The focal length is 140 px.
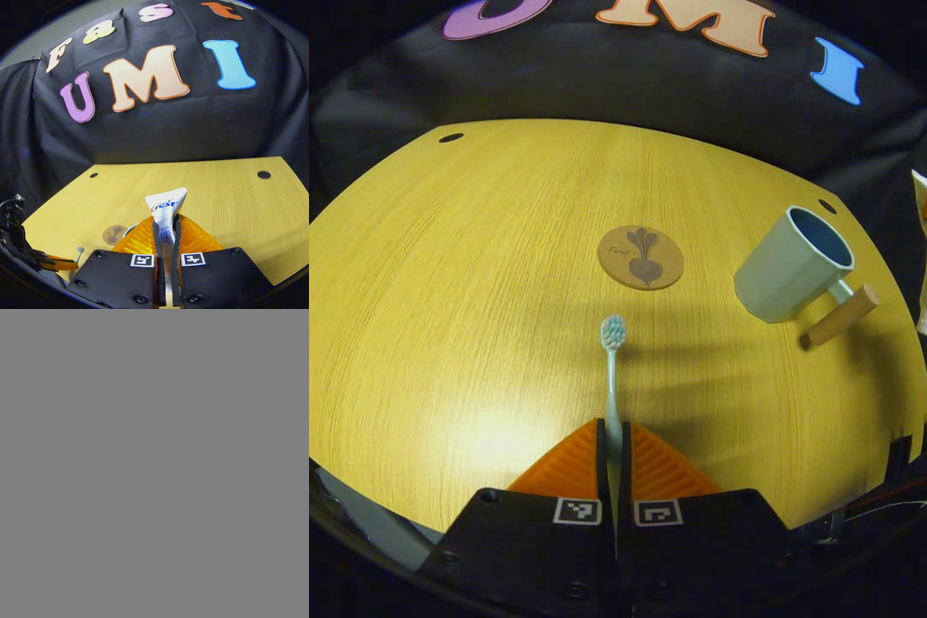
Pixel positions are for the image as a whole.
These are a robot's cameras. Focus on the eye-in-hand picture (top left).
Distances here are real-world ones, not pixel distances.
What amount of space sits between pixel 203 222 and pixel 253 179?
0.284 metres

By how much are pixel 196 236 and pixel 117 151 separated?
2.466 ft

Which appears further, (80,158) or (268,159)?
(80,158)

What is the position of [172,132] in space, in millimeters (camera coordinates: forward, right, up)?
(639, 85, 117)

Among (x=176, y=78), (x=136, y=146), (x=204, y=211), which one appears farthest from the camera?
(x=136, y=146)

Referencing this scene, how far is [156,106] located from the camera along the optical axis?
1.987ft

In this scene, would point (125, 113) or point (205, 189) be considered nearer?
point (205, 189)

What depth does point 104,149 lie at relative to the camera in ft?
2.667

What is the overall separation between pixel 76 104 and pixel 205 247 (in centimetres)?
95.6

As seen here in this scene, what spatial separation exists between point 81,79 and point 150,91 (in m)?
0.486

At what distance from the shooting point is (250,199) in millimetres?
338

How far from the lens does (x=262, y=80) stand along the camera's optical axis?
373 mm

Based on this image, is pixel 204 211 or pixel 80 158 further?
pixel 80 158

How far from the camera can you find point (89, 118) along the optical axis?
0.743 meters

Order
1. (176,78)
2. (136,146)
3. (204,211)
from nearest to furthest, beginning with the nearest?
(204,211)
(176,78)
(136,146)

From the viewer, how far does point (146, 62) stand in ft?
1.717

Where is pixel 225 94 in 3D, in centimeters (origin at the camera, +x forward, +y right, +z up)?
(47.7, 29.7, 29.5)

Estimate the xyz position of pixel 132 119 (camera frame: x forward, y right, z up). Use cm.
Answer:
(67.2, -11.5, 20.1)

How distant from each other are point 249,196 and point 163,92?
23.22 inches

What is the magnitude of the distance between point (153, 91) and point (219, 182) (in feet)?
1.753

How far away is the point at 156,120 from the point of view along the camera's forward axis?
0.637 meters

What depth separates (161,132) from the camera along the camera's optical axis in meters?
0.655

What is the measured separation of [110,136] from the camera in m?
0.758
